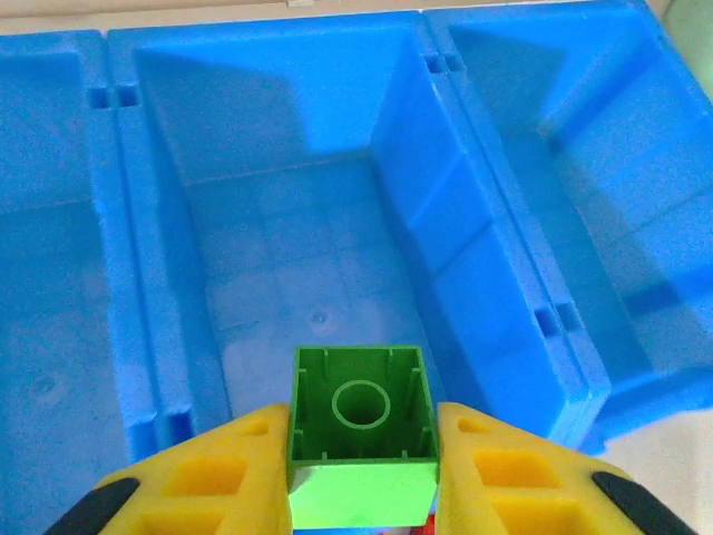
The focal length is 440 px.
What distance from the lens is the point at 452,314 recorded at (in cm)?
24.2

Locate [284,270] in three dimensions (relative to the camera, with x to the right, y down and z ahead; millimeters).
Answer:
(-46, 2, 278)

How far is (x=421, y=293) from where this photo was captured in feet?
0.901

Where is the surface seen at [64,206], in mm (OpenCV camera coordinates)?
(-180, -37, 266)

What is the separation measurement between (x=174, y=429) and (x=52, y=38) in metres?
0.169

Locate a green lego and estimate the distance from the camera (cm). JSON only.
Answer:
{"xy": [362, 446], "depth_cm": 9.1}

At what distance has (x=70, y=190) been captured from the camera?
25.8cm

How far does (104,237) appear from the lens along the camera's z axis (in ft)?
0.515

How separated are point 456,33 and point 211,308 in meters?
0.206

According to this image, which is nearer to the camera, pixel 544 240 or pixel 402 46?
pixel 544 240

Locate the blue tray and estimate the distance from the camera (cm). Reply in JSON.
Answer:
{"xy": [279, 223], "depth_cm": 28.8}

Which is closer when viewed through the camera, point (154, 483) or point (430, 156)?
point (154, 483)

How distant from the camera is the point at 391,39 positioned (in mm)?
225

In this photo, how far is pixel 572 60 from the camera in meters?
0.284

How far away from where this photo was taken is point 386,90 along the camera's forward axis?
0.258 metres

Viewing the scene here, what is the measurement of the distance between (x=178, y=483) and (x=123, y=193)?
0.131m

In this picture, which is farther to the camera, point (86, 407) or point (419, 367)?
point (86, 407)

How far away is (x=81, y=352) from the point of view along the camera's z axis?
241 millimetres

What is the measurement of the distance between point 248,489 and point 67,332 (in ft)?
0.768
